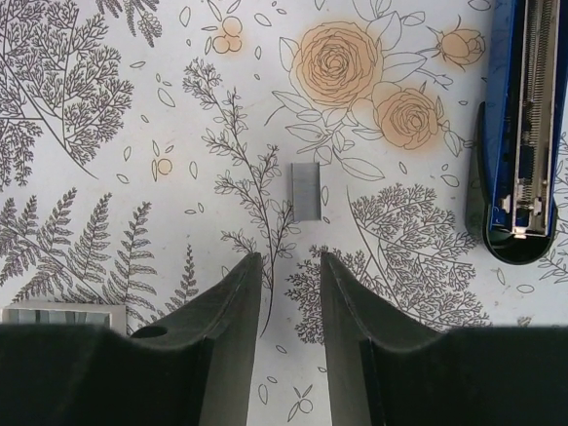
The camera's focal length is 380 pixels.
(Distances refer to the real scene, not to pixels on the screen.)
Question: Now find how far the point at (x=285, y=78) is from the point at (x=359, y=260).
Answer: Approximately 90mm.

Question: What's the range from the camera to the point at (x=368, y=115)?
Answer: Approximately 173mm.

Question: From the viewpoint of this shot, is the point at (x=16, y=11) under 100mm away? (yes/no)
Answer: No.

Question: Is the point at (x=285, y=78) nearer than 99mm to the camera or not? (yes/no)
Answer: No.

